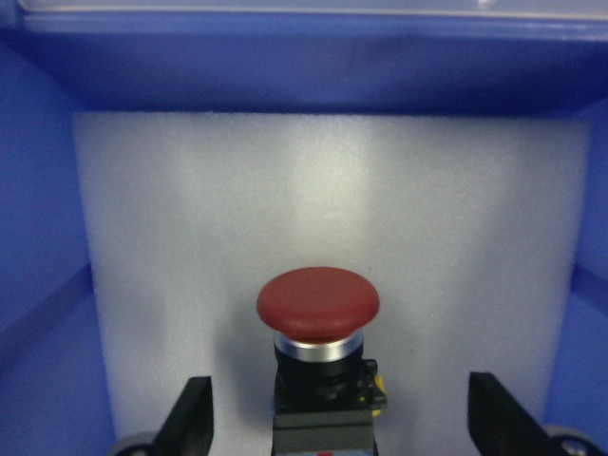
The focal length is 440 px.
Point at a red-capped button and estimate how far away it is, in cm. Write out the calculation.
Position in the image: (313, 304)
Endpoints: (257, 304), (378, 304)
Apparent span = 378 - 257 = 121 px
Real span ≈ 3.9 cm
Distance from the camera = focal length * real span / apparent span = 440 * 3.9 / 121 = 14.2 cm
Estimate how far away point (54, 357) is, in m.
0.134
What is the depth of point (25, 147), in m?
0.119
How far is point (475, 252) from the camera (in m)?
0.159
